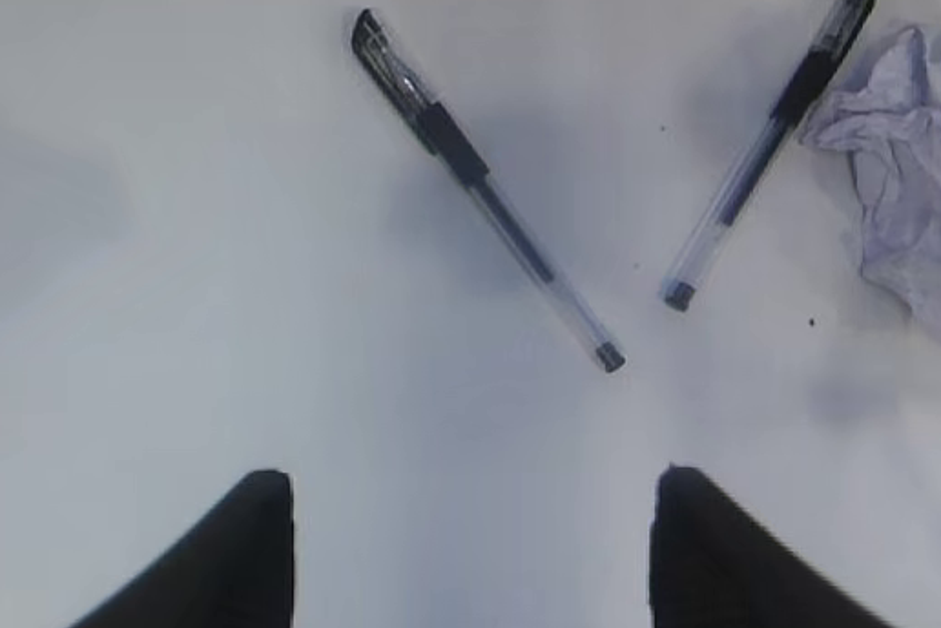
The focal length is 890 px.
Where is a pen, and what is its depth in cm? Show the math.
Position in the image: (382, 61)
Opposite edges: (355, 24), (618, 368)
Span in pixels = sqrt((618 - 355)**2 + (368 - 24)**2) = 433 px
True span ~ 15.0 cm
Distance = focal length * true span / span in pixels = 890 * 15.0 / 433 = 30.8 cm
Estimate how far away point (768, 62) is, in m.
0.343
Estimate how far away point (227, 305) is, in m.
0.297
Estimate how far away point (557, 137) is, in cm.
32.3
